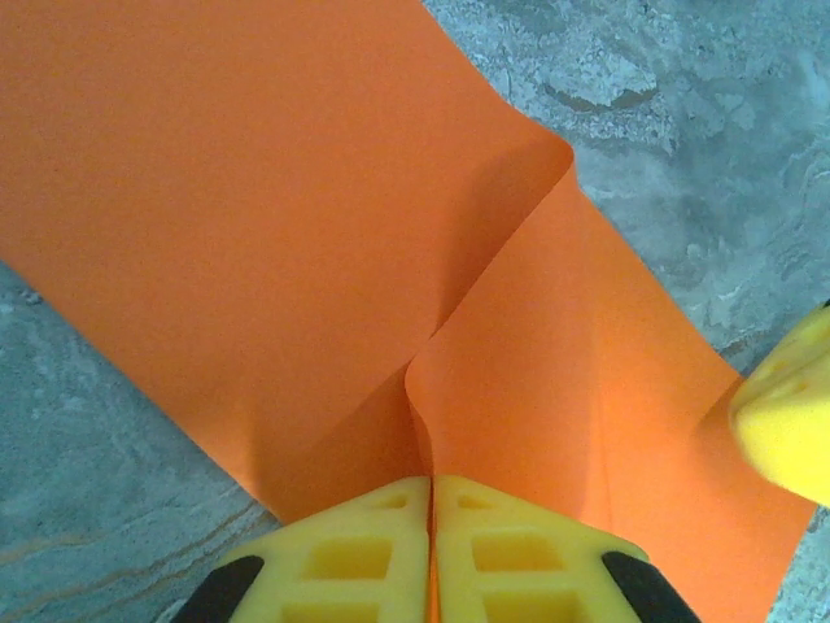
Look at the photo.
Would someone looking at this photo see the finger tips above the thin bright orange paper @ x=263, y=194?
no
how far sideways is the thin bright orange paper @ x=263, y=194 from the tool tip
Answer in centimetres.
3.1 centimetres to the left
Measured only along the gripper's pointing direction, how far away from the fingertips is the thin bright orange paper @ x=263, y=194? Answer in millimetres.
25 millimetres
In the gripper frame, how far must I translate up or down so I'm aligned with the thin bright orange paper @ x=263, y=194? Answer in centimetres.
5.1 centimetres up
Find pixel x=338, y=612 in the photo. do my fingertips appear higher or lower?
higher
